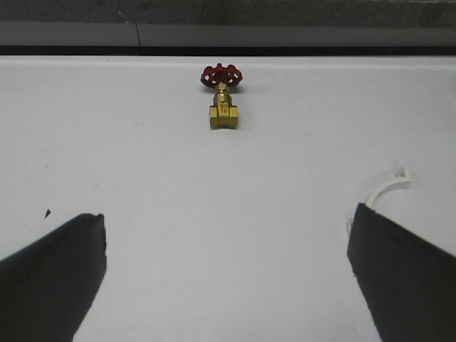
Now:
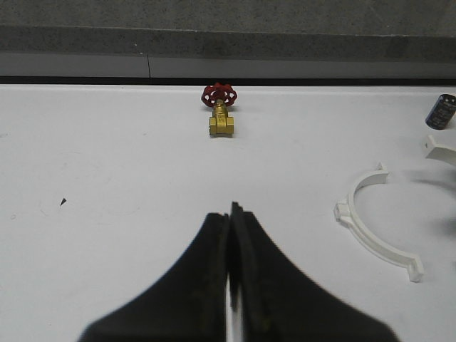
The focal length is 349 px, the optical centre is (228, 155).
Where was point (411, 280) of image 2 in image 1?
hidden
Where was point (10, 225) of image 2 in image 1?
out of view
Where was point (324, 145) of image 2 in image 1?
[340, 139]
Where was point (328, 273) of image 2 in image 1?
[337, 305]
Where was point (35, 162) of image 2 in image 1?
[14, 162]
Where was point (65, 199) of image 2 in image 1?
[49, 211]
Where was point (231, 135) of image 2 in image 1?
[234, 127]
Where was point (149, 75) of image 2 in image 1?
[139, 43]
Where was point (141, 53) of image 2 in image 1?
[127, 22]
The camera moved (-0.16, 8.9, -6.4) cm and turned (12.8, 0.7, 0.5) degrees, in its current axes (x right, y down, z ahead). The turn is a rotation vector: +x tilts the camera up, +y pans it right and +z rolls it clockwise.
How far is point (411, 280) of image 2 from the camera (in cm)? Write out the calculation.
Same point in image 1: hidden, so can't triangulate
Estimated depth ~ 35.4 cm
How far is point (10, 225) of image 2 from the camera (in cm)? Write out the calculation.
Same point in image 1: out of view, so can't triangulate
Estimated depth ~ 38.1 cm
